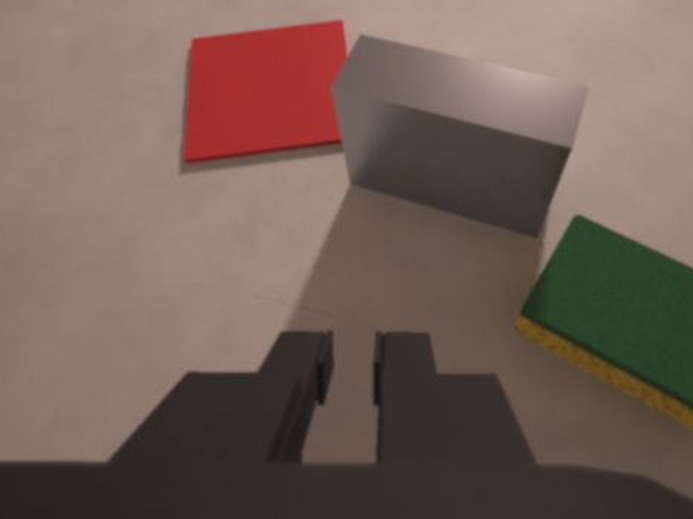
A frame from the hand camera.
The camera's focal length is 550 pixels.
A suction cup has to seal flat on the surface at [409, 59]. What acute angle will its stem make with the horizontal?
approximately 90 degrees

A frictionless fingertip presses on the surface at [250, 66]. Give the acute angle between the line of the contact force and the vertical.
approximately 0 degrees

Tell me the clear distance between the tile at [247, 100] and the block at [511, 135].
approximately 0.7cm

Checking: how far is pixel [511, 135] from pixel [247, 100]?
approximately 17.5cm

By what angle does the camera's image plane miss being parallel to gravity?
approximately 62 degrees

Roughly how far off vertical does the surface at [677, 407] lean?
approximately 1 degree

